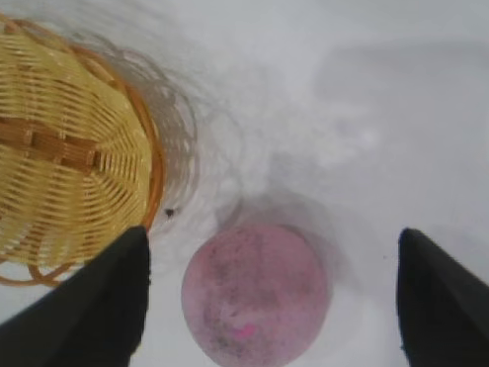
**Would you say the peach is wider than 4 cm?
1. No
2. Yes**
2. Yes

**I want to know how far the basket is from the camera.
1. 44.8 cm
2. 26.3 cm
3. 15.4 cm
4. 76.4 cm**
2. 26.3 cm

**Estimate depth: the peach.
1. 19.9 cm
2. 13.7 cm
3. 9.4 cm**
1. 19.9 cm

